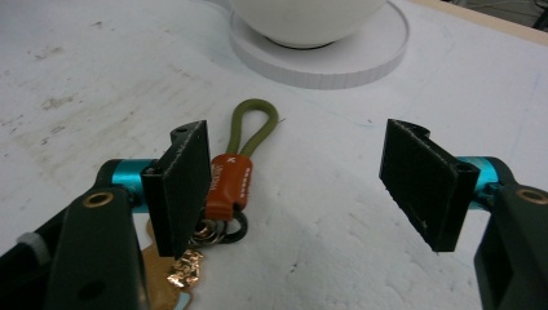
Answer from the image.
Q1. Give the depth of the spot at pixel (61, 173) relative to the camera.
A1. ~17.8 centimeters.

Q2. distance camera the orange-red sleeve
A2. ~15.1 centimeters.

